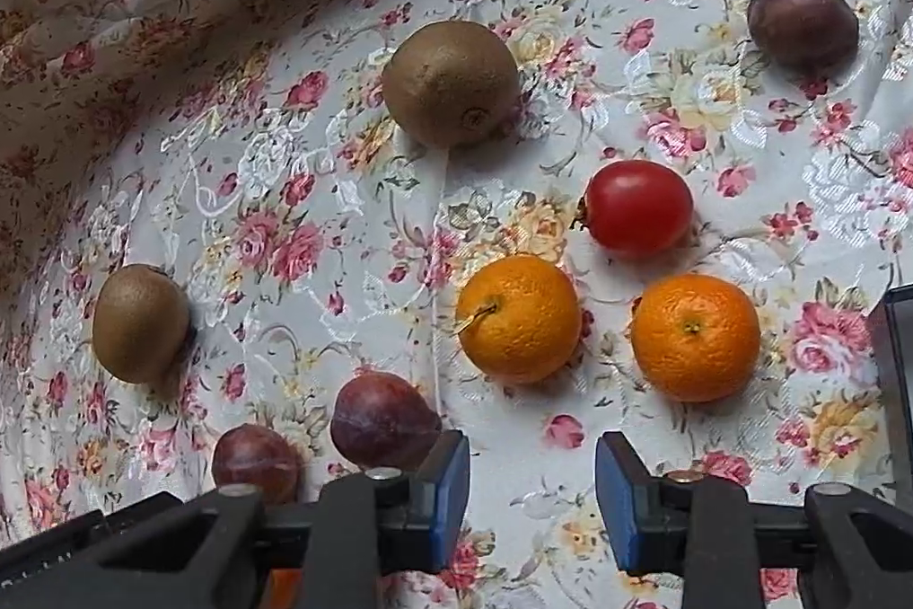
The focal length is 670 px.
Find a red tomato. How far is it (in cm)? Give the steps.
Position in the image: (639, 208)
Endpoints: (583, 194), (691, 226)
Span in pixels = sqrt((691 - 583)**2 + (226 - 194)**2) = 113 px
Actual span ~ 3.8 cm
Depth = focal length * actual span / span in pixels = 670 * 3.8 / 113 = 22.5 cm
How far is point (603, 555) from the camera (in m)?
0.21
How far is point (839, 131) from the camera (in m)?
0.22
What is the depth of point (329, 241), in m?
0.29
